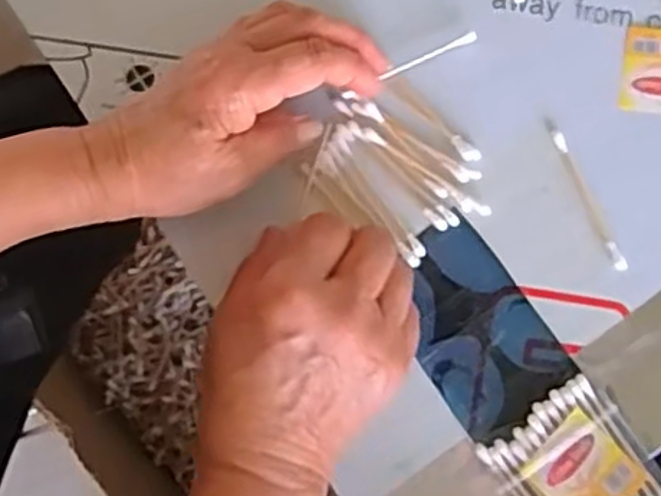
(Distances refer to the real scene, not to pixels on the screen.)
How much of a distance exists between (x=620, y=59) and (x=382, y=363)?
0.635ft

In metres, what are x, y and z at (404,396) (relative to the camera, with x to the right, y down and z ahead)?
(0.036, 0.070, 0.412)

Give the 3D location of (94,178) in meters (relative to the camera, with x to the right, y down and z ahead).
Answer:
(-0.099, -0.030, 0.366)

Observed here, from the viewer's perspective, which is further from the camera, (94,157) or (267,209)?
(267,209)

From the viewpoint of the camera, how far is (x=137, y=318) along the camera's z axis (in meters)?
0.842

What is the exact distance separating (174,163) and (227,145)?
0.91 inches

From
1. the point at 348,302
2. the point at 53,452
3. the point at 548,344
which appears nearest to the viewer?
the point at 348,302

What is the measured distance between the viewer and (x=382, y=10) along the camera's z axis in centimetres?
42.3

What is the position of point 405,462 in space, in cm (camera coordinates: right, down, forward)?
(3.6, 9.9, 40.9)

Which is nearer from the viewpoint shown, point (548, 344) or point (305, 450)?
point (305, 450)

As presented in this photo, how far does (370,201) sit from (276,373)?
0.351ft

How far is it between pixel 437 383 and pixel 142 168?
168 mm

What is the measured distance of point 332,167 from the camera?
0.417m

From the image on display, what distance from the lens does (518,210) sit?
0.408 m

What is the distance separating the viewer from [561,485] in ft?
1.277

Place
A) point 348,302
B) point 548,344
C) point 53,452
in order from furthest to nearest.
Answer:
point 53,452, point 548,344, point 348,302

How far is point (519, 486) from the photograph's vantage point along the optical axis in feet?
1.295

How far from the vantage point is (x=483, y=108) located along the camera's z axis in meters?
0.411

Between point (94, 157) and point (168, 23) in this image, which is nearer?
point (94, 157)

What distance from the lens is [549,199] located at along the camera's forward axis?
408 millimetres

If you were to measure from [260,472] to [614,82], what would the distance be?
246mm

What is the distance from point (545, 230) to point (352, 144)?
0.339 ft

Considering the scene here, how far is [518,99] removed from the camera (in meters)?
0.411
